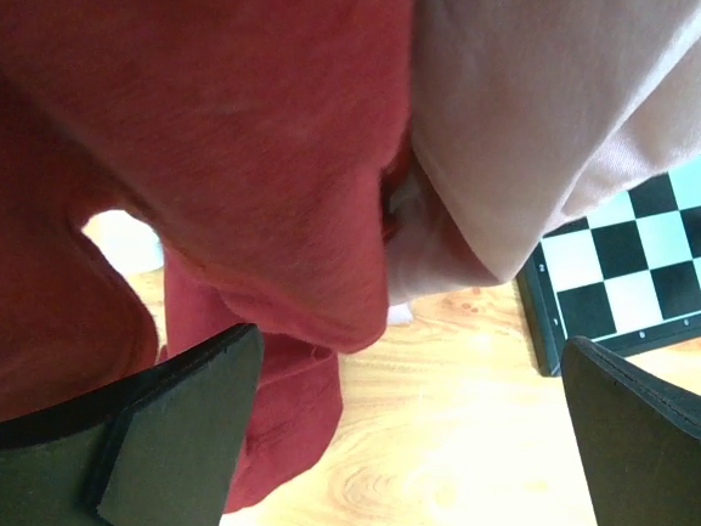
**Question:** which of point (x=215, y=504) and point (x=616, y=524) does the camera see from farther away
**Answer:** point (x=215, y=504)

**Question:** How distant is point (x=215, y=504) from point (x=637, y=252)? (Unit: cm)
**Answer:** 28

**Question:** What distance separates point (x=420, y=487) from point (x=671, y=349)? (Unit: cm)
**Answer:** 18

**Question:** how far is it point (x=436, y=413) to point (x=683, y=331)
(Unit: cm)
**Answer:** 16

